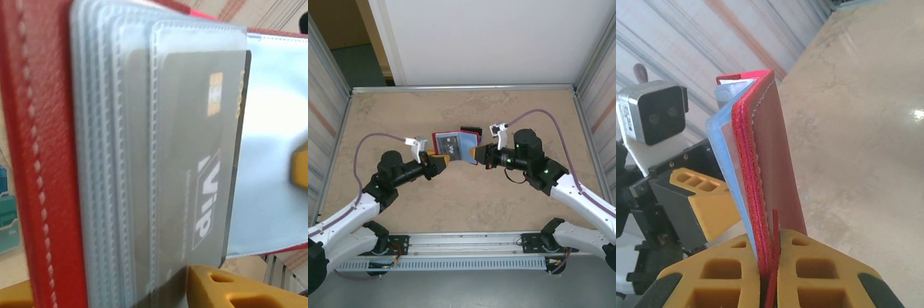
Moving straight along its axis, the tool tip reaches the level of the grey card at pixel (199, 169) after 7 mm.
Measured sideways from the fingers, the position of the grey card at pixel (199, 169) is 20 mm right.
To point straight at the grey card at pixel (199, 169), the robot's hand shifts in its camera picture up.
